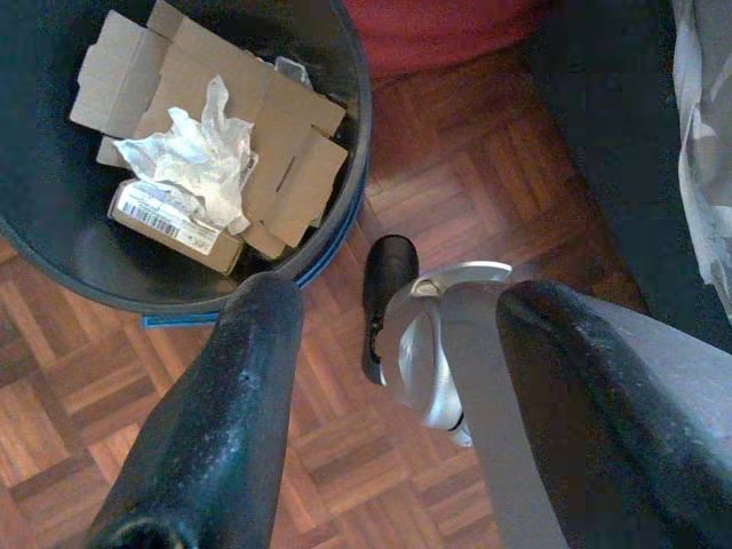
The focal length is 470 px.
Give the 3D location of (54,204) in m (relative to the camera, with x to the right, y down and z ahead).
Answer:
(-0.257, -0.057, 0.382)

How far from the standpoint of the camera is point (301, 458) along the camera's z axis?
0.645 metres

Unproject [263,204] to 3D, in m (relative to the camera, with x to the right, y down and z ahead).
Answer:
(-0.100, -0.068, 0.459)

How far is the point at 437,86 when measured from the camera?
2.048 ft

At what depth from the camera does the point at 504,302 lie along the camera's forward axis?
99 mm

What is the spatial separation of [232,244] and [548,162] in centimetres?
43.9

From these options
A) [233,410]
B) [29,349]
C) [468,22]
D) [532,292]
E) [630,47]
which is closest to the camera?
[233,410]

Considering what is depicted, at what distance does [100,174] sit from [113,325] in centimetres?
26.4

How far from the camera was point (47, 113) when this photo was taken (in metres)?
0.391

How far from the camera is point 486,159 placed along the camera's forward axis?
2.063 feet

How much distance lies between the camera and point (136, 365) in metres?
0.632

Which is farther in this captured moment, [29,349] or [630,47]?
[29,349]

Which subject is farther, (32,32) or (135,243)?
(135,243)

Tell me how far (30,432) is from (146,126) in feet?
1.578

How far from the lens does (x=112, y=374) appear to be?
0.633 metres

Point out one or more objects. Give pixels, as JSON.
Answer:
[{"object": "black bin", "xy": [345, 174]}]

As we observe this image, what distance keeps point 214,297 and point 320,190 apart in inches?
5.39

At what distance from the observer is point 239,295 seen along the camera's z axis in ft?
0.276
